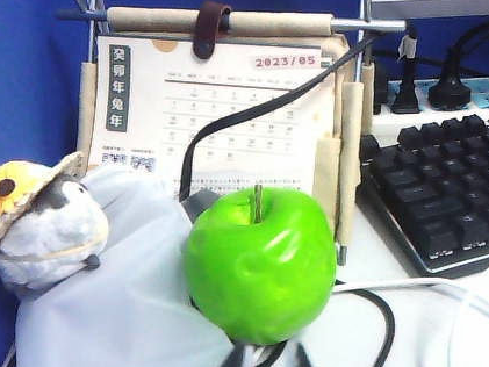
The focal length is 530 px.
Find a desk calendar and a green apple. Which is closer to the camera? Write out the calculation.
Desk calendar: pixel (160, 92), depth ~ 35.9 cm
Green apple: pixel (258, 253), depth ~ 25.1 cm
Compare the depths: 25.1 < 35.9
Closer: green apple
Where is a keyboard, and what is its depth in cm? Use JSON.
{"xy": [472, 191], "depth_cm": 36.4}
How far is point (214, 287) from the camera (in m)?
0.257
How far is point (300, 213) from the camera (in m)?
0.272
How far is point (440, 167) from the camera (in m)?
0.386
